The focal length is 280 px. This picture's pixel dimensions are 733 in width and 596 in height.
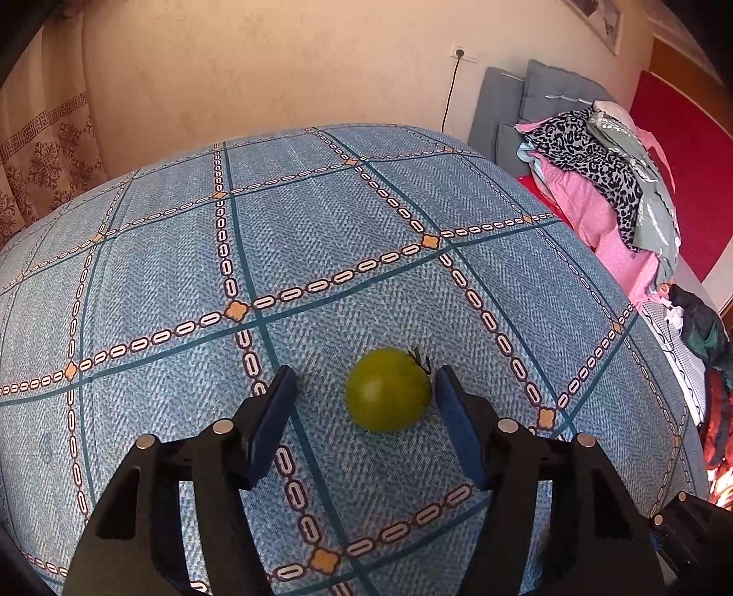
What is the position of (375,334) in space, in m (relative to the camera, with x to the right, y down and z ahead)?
(0.006, 0.017, 0.143)

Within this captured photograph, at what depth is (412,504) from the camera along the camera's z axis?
0.312 feet

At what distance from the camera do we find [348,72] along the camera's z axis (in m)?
0.821

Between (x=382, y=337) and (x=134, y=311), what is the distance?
15.1 centimetres

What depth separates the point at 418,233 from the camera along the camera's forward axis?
0.187m

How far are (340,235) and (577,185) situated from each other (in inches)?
48.80

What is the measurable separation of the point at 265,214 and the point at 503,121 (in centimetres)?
144.7

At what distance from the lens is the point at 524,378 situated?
5.18 inches

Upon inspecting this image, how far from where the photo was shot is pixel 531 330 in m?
0.150

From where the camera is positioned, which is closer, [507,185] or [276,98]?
[507,185]

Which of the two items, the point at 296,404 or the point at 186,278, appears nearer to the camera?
the point at 296,404

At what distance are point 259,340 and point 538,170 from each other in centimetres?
138.8

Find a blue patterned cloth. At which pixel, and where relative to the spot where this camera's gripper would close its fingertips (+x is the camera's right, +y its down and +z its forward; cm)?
(321,220), offset (-2.9, -9.1, 6.0)

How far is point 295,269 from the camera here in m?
0.163

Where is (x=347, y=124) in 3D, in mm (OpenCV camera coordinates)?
(-23, -252, 346)

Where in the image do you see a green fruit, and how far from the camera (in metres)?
(388,390), 0.100 metres

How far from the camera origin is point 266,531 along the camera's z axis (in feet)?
0.267

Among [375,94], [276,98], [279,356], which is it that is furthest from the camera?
[375,94]

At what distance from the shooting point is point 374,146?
0.925 ft
